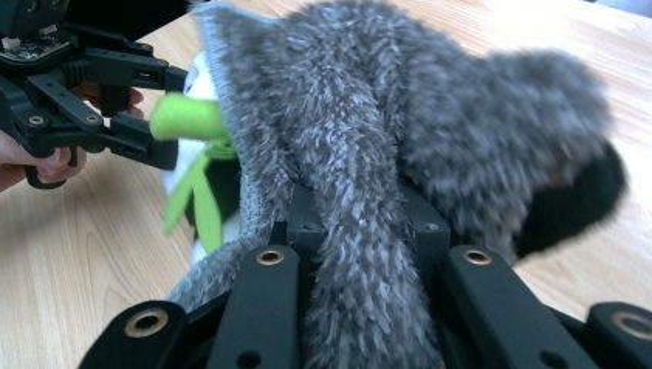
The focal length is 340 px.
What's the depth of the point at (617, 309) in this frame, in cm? Approximately 5.7 cm
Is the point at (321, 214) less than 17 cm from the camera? Yes
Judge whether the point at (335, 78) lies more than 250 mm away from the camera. No
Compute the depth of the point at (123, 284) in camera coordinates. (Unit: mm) Approximately 232 mm
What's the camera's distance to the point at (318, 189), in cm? Approximately 8.7 cm
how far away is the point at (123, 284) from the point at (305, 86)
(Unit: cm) Approximately 21.4 cm
